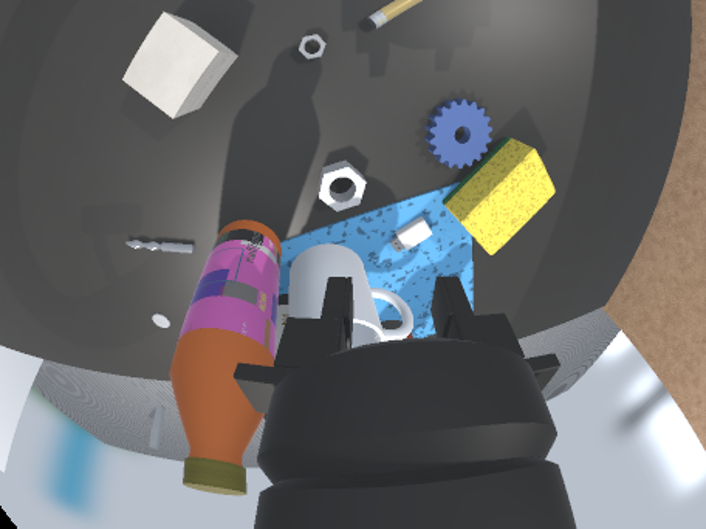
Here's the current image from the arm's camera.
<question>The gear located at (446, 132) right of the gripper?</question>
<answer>Yes.</answer>
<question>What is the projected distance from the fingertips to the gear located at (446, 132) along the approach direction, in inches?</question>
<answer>About 5.0 in along the axis.</answer>
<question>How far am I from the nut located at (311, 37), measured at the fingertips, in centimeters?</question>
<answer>About 16.6 cm straight-line.</answer>
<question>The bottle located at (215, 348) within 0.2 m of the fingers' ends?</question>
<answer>Yes.</answer>
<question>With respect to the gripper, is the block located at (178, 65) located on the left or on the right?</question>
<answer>Looks like left.</answer>
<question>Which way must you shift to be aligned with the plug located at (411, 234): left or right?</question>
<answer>My answer: right.</answer>
